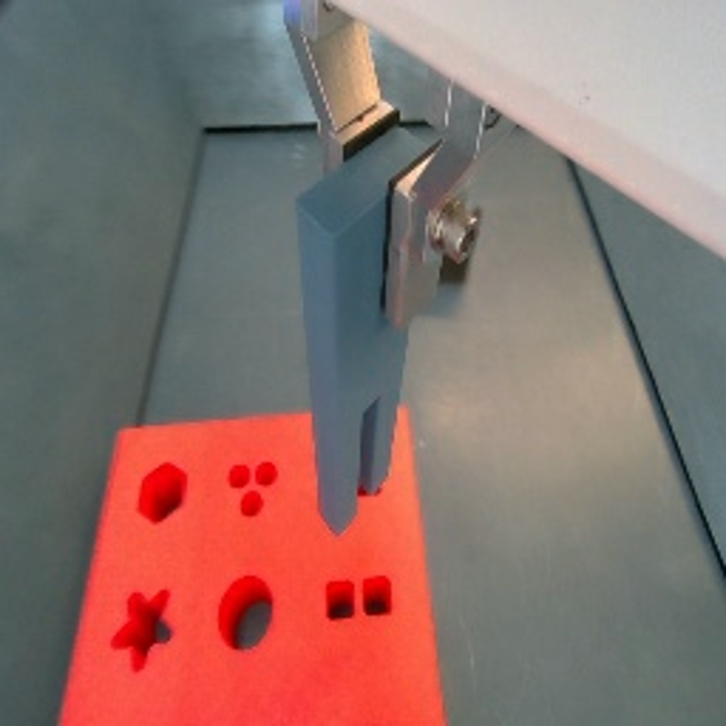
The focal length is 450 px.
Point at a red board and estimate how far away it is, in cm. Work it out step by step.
Location: (208, 523)
Opposite edges: (92, 568), (423, 568)
Size in the image = 423 - 92 = 331 px
True size ≈ 22.8 cm
Depth = focal length × true size / size in the image = 450 × 22.8 / 331 = 31.0 cm
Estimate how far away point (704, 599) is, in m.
0.34
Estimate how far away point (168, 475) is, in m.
0.34
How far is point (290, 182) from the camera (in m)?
0.57
